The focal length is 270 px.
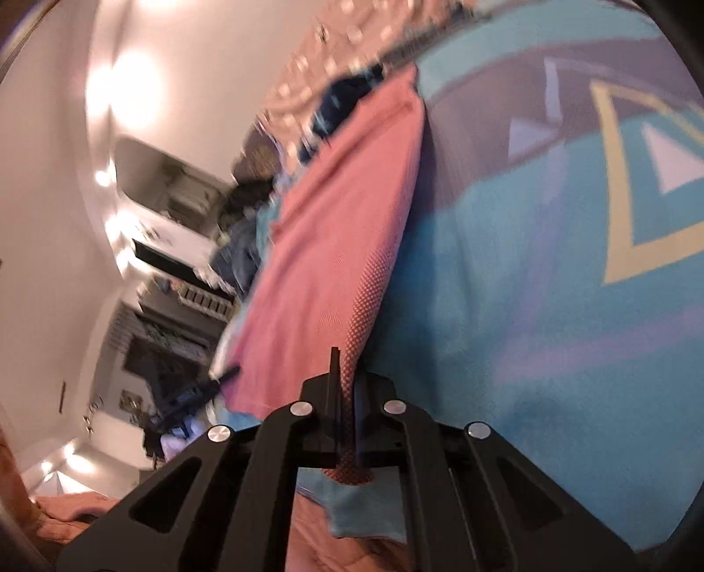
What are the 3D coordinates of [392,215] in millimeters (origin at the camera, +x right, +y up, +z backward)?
(26, 42, -157)

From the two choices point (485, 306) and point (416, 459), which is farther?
point (485, 306)

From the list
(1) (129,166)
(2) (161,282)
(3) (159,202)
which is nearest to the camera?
(1) (129,166)

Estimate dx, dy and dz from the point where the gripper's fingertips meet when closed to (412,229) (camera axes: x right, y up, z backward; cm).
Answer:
(4.2, 7.6, -5.1)

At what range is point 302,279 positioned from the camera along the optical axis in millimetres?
306

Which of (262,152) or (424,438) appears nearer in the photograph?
(424,438)

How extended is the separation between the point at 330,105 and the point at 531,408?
2.187 feet

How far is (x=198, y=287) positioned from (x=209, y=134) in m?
3.259

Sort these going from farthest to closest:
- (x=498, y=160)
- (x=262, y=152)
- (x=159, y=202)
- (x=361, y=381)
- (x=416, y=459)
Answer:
1. (x=159, y=202)
2. (x=262, y=152)
3. (x=498, y=160)
4. (x=361, y=381)
5. (x=416, y=459)

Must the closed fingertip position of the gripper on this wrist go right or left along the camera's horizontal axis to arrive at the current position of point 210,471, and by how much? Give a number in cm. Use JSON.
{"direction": "left", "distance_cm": 3.6}

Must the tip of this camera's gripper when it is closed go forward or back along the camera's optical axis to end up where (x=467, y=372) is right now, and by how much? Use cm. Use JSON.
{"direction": "back", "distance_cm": 2.4}

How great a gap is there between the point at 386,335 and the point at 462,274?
0.058 m

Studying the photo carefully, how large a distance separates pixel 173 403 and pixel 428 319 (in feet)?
1.221

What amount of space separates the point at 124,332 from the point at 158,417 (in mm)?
5919

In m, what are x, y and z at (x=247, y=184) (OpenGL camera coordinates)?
(-0.620, 0.620, -1.495)

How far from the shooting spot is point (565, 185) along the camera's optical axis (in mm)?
92

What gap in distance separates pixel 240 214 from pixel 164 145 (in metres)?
1.257

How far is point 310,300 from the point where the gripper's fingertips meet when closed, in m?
0.139

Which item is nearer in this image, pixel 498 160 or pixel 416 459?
pixel 416 459

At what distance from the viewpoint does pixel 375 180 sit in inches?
9.95

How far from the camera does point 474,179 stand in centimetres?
14.7

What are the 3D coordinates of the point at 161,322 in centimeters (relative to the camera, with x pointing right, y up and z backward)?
(-369.3, -70.9, -438.0)

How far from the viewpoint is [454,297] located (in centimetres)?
12.9

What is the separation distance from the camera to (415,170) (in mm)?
183

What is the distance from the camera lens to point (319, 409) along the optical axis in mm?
84

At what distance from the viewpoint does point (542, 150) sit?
0.354 feet

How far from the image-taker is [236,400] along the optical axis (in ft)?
1.088
